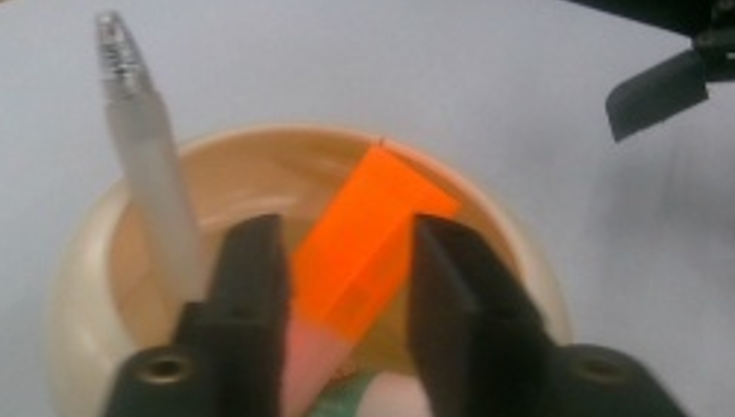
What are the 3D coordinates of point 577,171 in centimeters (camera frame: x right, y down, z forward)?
(10.1, -1.8, 32.7)

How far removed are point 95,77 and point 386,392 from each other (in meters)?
0.262

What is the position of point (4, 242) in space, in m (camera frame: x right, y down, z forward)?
(-0.139, 0.013, 0.228)

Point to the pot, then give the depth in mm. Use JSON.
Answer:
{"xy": [89, 303], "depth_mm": 102}

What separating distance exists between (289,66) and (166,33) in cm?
7.5

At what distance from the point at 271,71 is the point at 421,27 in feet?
0.384

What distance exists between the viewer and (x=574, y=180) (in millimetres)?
322

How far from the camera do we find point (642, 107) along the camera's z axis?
0.279m

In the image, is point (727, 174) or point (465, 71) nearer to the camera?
point (727, 174)

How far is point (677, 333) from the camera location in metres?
0.259

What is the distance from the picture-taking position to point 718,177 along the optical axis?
13.60 inches

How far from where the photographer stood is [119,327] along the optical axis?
9.7cm

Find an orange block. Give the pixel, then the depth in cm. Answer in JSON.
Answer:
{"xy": [366, 245], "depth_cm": 12.1}

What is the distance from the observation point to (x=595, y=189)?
0.319m

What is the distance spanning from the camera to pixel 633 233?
30.0 cm

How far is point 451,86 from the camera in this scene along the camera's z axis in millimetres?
368

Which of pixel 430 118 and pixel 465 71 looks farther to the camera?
pixel 465 71

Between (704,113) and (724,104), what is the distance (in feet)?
0.069
